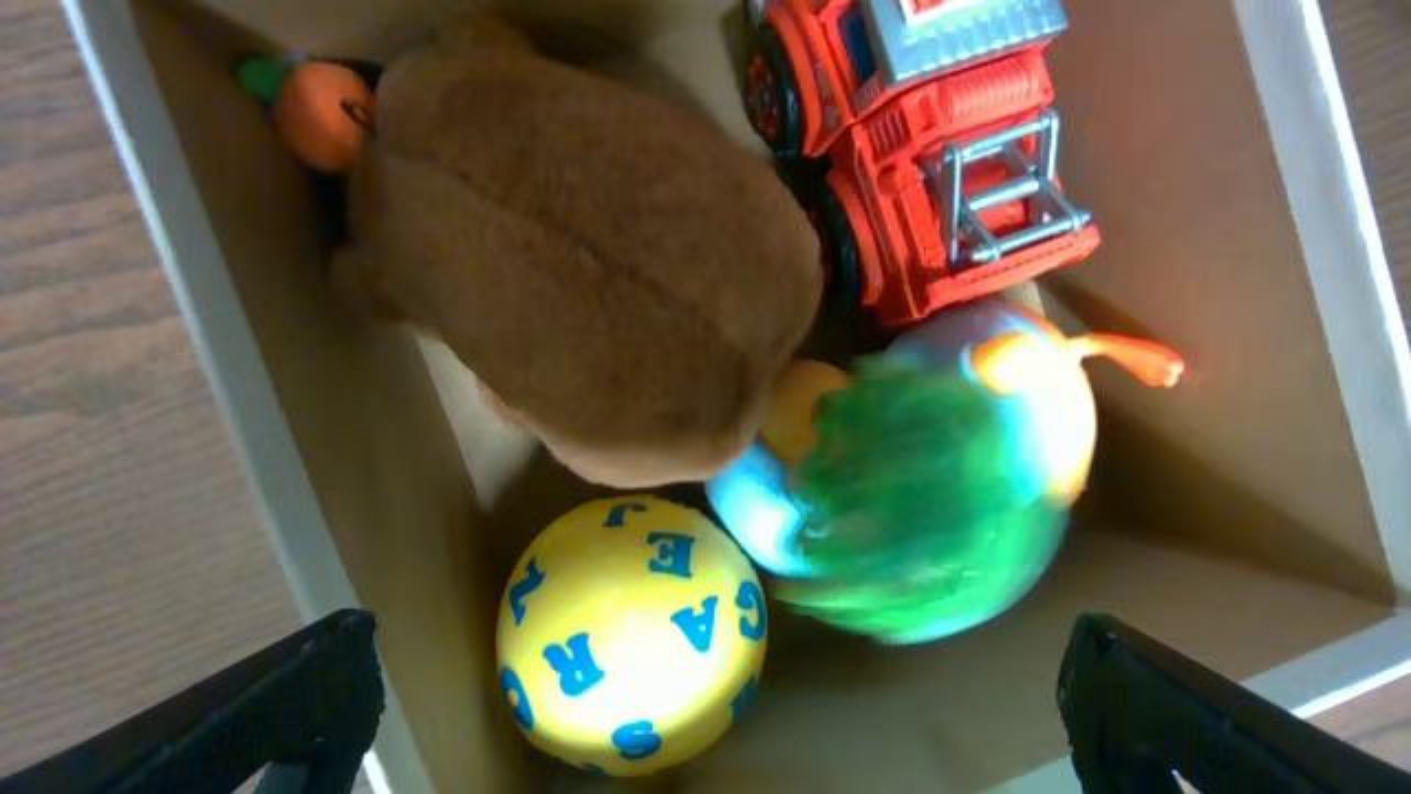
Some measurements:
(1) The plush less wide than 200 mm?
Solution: Yes.
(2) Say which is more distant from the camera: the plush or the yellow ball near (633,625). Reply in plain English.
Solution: From the camera's viewpoint, the farther of the plush and the yellow ball near (633,625) is the yellow ball.
